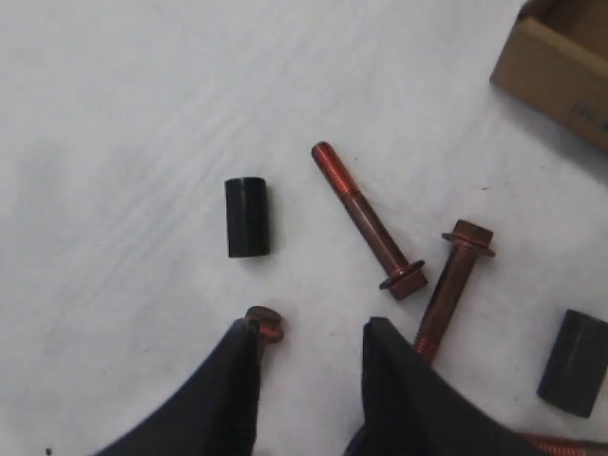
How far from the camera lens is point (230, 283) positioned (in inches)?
7.94

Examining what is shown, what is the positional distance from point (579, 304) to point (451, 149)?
0.075 metres

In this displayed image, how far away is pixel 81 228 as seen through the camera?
21.8cm

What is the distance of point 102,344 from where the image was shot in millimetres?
212

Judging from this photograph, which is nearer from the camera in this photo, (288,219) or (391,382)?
(391,382)

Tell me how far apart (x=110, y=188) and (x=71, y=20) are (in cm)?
8.6

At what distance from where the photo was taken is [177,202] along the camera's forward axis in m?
0.209

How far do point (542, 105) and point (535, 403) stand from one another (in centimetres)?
11.1

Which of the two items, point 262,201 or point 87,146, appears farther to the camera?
point 87,146

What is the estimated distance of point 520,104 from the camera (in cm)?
18.2

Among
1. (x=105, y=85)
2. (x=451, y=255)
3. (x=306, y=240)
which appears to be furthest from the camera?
(x=105, y=85)

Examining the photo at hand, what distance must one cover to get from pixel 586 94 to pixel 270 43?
0.411 feet

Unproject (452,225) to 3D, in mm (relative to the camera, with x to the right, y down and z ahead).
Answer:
(57, 7, 184)

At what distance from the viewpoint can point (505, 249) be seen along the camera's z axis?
180 millimetres

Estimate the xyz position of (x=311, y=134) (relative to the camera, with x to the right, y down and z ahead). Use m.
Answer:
(0.001, -0.031, 0.199)

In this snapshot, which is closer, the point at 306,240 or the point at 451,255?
the point at 451,255

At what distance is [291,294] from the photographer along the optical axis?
0.643ft

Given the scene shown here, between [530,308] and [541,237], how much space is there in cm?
2.7

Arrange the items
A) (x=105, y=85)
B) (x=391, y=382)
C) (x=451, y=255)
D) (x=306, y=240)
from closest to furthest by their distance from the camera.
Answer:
(x=391, y=382)
(x=451, y=255)
(x=306, y=240)
(x=105, y=85)

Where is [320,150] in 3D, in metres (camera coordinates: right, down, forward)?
(0.005, -0.023, 0.188)

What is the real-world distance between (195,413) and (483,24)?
0.587 ft

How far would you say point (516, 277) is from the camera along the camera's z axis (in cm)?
17.9

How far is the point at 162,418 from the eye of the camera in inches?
2.77
